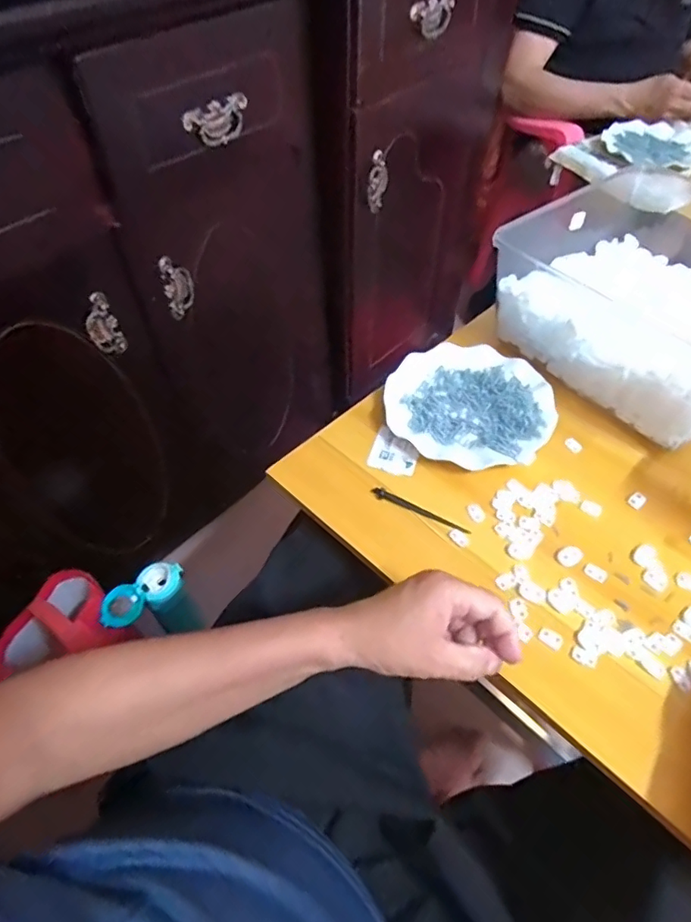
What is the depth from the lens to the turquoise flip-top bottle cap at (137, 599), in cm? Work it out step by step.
Edges: (100, 622), (180, 566)
Physical span across the line of sight ≈ 14.4 cm
Span in the image = √((180 - 100)² + (622 - 566)²) = 98 px
Focal length ≈ 550 px
Depth = focal length × physical span / span in the image = 550 × 14.4 / 98 = 80.8 cm
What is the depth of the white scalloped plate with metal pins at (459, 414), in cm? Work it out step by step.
Edges: (382, 404), (555, 404)
Physical span across the line of sight ≈ 19.6 cm
Span in the image = 555 - 382 = 173 px
Depth = focal length × physical span / span in the image = 550 × 19.6 / 173 = 62.3 cm
